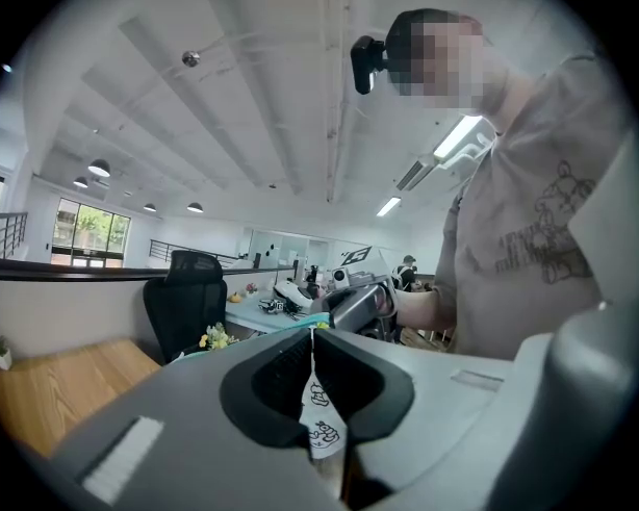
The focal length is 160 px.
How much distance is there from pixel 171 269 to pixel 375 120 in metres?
3.068

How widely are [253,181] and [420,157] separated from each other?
4823mm

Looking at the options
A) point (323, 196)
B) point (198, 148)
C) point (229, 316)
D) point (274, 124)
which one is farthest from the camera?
point (323, 196)

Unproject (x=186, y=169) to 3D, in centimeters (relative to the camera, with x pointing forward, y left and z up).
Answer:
(373.8, 425.9, 280.4)

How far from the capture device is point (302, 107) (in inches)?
79.05

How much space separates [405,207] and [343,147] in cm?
289.3

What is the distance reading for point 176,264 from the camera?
0.581 m

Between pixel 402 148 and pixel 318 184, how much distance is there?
106.73 inches

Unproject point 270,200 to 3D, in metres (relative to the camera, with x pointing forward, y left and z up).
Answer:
(5.337, 1.773, 1.996)

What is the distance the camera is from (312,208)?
5.401 m

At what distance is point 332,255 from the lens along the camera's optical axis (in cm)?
542.3

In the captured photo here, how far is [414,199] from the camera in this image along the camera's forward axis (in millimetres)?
3783

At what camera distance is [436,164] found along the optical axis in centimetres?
182.8

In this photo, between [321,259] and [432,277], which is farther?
[321,259]

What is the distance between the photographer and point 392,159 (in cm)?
278.5

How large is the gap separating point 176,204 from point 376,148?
733.5 cm

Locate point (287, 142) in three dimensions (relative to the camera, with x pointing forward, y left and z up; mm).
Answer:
(2945, 672, 2476)

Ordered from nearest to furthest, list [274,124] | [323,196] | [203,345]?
1. [203,345]
2. [274,124]
3. [323,196]

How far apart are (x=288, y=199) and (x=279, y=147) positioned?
244.8 centimetres

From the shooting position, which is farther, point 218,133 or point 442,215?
point 442,215

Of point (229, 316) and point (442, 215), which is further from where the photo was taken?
point (442, 215)

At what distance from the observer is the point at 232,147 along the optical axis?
323.0cm

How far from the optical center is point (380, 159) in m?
2.902
